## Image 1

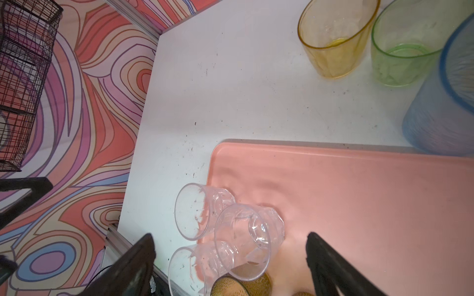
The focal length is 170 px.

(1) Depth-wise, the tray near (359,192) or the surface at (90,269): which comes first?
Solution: tray near (359,192)
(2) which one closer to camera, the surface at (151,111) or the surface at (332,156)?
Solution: surface at (332,156)
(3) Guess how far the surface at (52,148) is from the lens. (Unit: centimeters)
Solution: 49.0
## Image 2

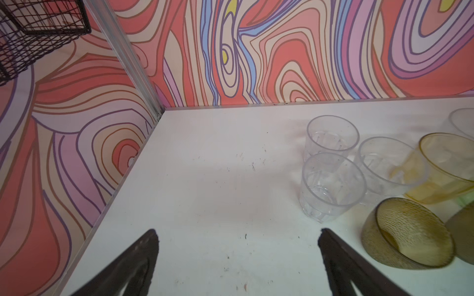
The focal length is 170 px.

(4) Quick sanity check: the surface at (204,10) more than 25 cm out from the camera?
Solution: Yes.
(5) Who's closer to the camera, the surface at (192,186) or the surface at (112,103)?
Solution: surface at (192,186)
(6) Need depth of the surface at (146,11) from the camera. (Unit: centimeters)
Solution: 40.8
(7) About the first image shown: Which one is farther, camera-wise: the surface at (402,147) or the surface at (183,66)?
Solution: surface at (183,66)
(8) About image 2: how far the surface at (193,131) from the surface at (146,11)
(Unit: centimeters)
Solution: 29.6
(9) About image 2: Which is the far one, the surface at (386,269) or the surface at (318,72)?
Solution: surface at (318,72)
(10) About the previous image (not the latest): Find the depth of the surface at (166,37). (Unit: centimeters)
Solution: 63.2
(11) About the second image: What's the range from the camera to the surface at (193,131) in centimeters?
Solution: 47.6
